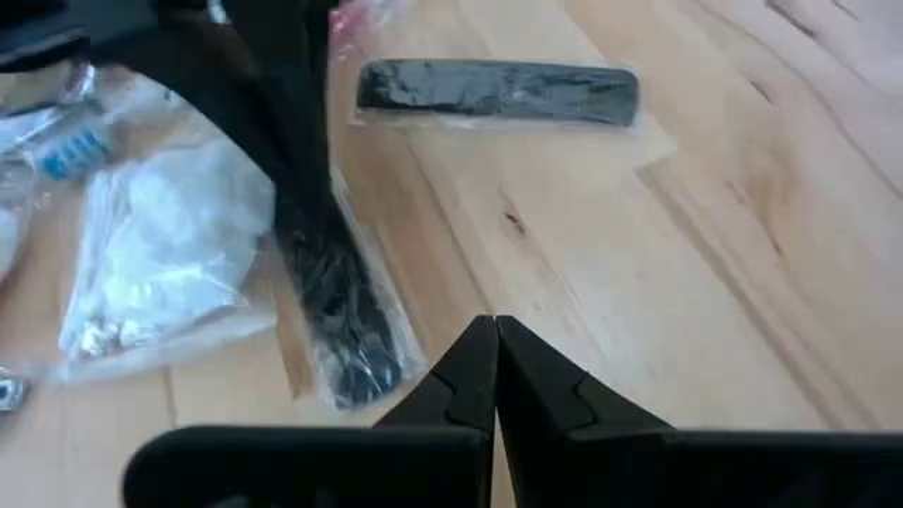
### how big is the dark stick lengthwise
12.8 centimetres

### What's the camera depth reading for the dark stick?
20.6 centimetres

